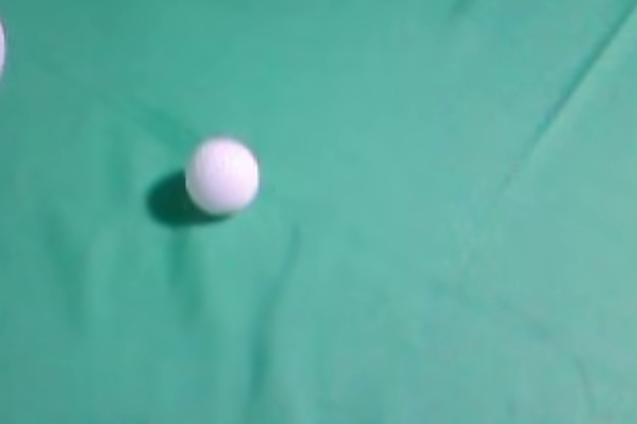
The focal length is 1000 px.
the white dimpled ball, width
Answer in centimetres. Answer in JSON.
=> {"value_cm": 3.9}
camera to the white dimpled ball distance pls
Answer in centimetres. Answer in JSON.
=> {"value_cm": 53.6}
